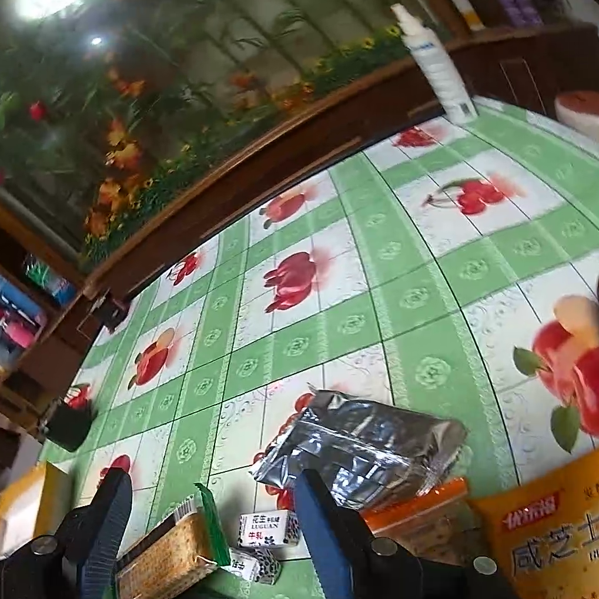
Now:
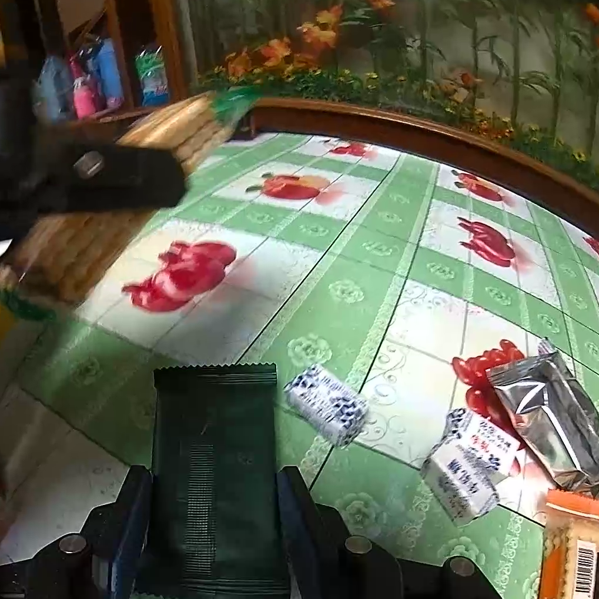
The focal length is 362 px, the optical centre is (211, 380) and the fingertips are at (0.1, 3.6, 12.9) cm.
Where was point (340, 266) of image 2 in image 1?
[181, 428]
